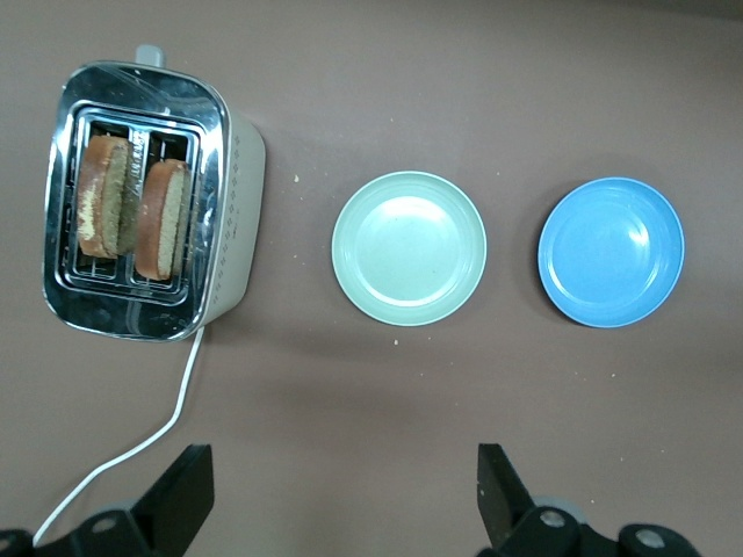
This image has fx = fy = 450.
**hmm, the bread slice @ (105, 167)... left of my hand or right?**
left

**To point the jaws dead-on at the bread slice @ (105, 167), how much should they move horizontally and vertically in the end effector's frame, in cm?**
20.7 left / 13.8 up

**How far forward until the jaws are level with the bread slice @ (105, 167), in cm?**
20.7

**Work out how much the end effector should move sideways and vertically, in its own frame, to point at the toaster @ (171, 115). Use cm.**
17.0 left / 18.9 up

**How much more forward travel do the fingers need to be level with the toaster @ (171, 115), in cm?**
24.7

